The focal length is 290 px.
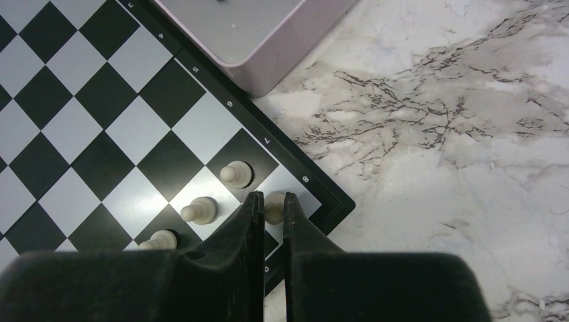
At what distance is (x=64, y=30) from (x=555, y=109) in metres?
0.31

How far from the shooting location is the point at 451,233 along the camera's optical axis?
0.17 metres

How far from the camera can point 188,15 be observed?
0.20m

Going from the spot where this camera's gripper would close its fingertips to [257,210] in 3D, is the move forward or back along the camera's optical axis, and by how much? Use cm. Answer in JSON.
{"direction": "back", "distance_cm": 3.3}

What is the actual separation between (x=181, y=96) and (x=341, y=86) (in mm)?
99

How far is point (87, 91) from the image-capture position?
18.6 centimetres

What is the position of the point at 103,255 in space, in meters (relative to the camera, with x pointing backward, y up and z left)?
(-0.034, -0.011, 0.022)

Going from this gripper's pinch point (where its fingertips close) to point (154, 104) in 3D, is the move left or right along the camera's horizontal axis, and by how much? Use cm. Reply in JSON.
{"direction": "left", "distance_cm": 7.6}

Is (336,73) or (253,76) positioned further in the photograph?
(336,73)

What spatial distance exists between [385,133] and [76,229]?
0.654 feet

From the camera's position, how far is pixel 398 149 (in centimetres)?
17.5

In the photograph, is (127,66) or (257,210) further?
(127,66)

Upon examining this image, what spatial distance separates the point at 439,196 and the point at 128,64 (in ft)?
0.68

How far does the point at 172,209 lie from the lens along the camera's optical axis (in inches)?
6.78

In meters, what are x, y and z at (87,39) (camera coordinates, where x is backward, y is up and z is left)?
(-0.189, 0.081, 0.130)

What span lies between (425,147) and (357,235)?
0.07 metres

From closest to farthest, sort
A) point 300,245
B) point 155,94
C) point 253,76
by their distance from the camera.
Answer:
point 300,245 < point 253,76 < point 155,94

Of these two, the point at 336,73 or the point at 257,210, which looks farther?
the point at 336,73

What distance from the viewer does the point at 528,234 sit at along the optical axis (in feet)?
0.53

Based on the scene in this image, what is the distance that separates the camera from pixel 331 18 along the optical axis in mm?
170

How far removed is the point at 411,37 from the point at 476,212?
112 millimetres

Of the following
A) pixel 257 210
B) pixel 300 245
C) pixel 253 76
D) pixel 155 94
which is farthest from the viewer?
pixel 155 94

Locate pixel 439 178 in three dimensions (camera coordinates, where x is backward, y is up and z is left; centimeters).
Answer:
(-17.1, -0.9, -9.0)

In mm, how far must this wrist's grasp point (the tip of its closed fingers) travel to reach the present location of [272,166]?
24

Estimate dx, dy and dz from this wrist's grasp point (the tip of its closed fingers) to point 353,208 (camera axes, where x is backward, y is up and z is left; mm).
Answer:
(-12, -6, -42)

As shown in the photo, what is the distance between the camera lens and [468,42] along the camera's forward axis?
6.87 inches

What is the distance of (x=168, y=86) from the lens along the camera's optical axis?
179mm
